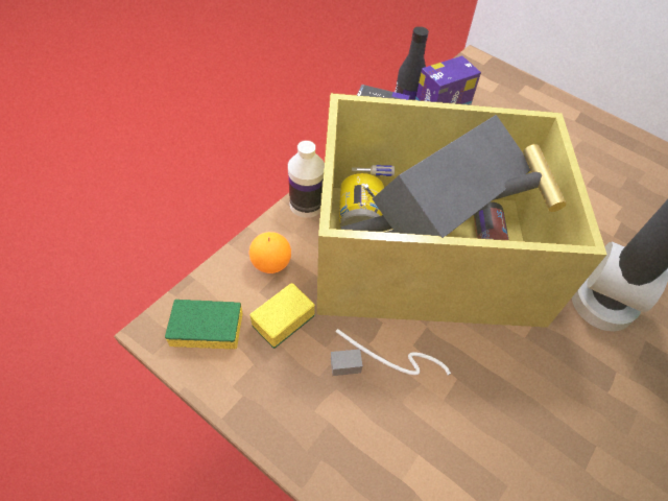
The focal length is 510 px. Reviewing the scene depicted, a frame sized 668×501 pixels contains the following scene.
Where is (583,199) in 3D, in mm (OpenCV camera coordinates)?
(376, -76, 745)

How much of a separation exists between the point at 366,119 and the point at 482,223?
0.28 metres

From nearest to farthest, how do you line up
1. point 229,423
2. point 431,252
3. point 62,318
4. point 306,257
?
point 431,252, point 229,423, point 306,257, point 62,318

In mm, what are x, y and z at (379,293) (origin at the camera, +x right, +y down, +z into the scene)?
(72, 68, 800)

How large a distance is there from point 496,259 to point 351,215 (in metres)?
0.28

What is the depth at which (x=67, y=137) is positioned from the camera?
235.0cm

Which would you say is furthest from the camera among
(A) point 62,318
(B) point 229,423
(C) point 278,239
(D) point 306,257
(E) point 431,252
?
(A) point 62,318

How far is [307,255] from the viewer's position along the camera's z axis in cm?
93.5

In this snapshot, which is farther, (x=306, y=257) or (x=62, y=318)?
(x=62, y=318)

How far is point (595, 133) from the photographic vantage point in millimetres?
1171

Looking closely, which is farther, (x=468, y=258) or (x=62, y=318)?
(x=62, y=318)

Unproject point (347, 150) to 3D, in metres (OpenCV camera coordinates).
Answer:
(0.025, -0.184, 0.946)

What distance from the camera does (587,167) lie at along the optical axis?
1.10m

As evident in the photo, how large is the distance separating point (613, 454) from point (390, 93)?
2.305 ft

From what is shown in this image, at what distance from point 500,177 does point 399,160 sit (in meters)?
0.24

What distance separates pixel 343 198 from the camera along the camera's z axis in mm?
928

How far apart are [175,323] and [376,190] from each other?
1.335ft

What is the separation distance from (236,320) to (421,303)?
294 millimetres

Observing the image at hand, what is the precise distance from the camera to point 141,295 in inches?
74.78

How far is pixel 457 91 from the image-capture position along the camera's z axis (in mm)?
986

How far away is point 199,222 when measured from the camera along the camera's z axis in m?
2.10

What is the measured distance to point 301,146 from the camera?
882mm
